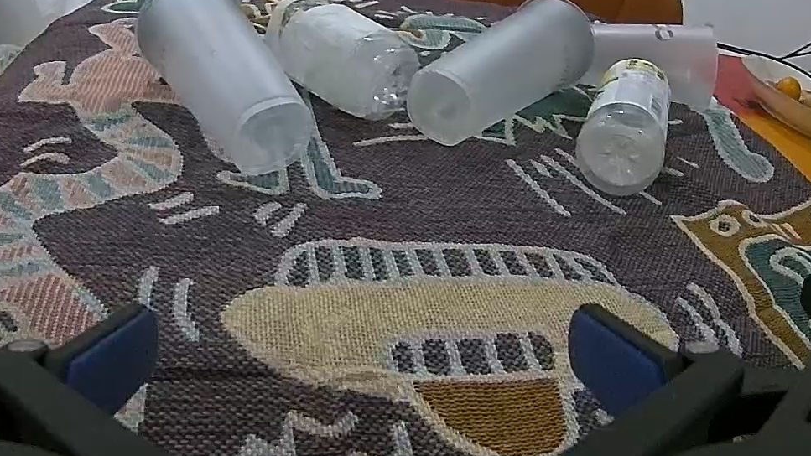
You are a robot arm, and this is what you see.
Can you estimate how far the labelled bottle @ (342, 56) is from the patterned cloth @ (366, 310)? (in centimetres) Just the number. 19.3
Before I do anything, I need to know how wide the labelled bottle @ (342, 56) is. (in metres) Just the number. 0.064
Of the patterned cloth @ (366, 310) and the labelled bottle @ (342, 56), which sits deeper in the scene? labelled bottle
